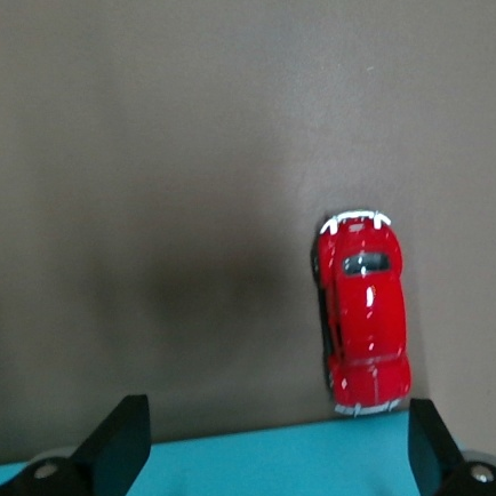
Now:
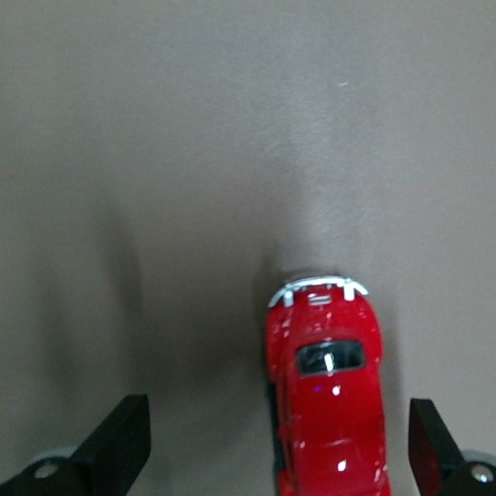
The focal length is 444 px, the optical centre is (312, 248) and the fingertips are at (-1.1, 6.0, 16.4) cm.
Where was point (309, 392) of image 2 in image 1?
[350, 292]
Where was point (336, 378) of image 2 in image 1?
[369, 282]
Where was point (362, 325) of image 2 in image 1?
[388, 245]
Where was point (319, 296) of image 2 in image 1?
[355, 224]
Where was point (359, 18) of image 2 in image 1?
[381, 18]
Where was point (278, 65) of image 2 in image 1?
[322, 56]
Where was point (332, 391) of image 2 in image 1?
[366, 291]
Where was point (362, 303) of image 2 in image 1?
[387, 230]
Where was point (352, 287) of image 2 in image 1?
[379, 218]
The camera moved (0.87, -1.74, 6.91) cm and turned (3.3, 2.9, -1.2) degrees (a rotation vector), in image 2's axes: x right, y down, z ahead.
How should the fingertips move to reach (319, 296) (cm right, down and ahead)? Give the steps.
Match in image 1: (355, 224)
Lens distortion: small
Without the rotation = (355, 224) rotated by (-3.3, -2.9, 1.2) degrees = (333, 250)
Shift in y = 250 - 296 = -46 px
Pixels from centre = 250 - 248 = 2 px
Depth = (focal length * move down - pixels from centre * move ahead) / shift = (444 * (-1.74) - 2 * 6.91) / (-46) = (-772.56 - 13.82) / (-46) = -786.38 / (-46) = 17.1 cm
Right of the camera = (x - centre x) * depth / focal length = (319 - 312) * 17.1 / 444 = 0.3 cm
Down from the camera = (y - centre y) * depth / focal length = (296 - 248) * 17.1 / 444 = 1.8 cm
Offset = (right, down, depth) - fingertips = (0.3, 1.8, 17.1) - (-1.1, 6.0, 16.4) = (1.4, -4.2, 0.7) cm
Between the fingers? no
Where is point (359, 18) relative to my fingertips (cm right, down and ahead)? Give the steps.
Match in image 1: (381, 18)
Lens distortion: small
Without the rotation = (381, 18) rotated by (-3.3, -2.9, 1.2) degrees = (361, 52)
Shift in y = 52 - 18 = 34 px
Pixels from centre = 52 - 248 = -196 px
Depth = (focal length * move down - pixels from centre * move ahead) / shift = (444 * (-1.74) - (-196) * 6.91) / 34 = (-772.56 - (-1354.36)) / 34 = 581.8 / 34 = 17.1 cm
Right of the camera = (x - centre x) * depth / focal length = (359 - 312) * 17.1 / 444 = 1.8 cm
Down from the camera = (y - centre y) * depth / focal length = (18 - 248) * 17.1 / 444 = -8.9 cm
Offset = (right, down, depth) - fingertips = (1.8, -8.9, 17.1) - (-1.1, 6.0, 16.4) = (2.9, -14.9, 0.7) cm
Between the fingers? no
